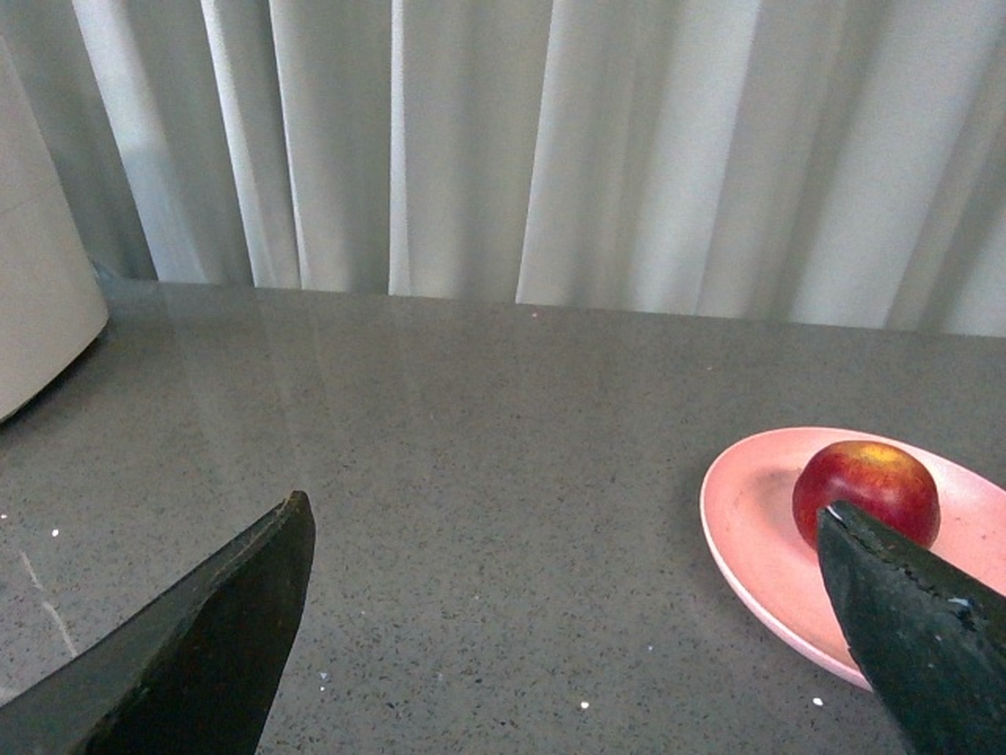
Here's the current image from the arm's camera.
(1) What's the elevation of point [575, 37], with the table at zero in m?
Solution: 0.285 m.
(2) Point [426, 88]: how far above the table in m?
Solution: 0.241 m.
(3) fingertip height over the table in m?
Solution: 0.236 m.
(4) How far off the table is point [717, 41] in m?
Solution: 0.282 m.
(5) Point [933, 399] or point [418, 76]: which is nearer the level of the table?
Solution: Point [933, 399].
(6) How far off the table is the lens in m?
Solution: 0.307 m.
